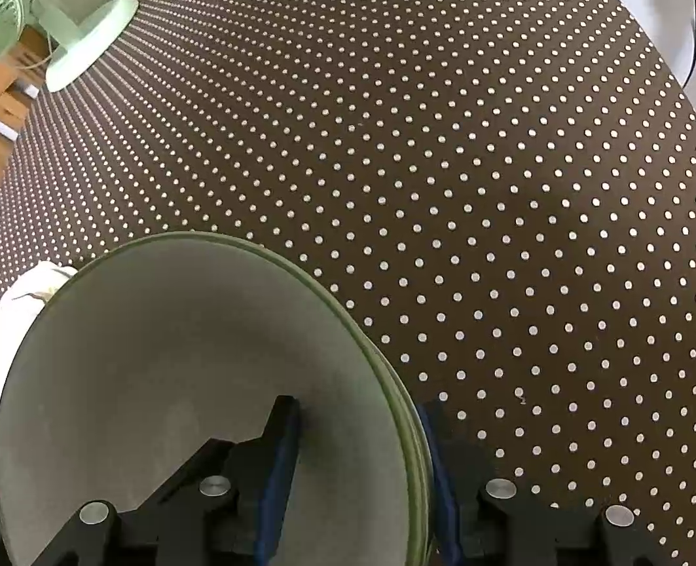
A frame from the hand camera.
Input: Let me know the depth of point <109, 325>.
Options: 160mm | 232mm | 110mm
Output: 110mm
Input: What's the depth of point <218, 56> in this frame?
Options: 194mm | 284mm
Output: 284mm
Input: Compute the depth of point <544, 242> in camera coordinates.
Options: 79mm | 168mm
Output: 168mm
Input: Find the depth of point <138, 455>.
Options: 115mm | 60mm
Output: 115mm
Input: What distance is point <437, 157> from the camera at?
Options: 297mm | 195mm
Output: 195mm
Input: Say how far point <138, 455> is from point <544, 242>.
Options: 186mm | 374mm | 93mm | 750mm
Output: 186mm
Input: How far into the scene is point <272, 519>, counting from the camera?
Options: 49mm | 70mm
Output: 70mm
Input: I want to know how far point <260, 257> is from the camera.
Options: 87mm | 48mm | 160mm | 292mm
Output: 87mm
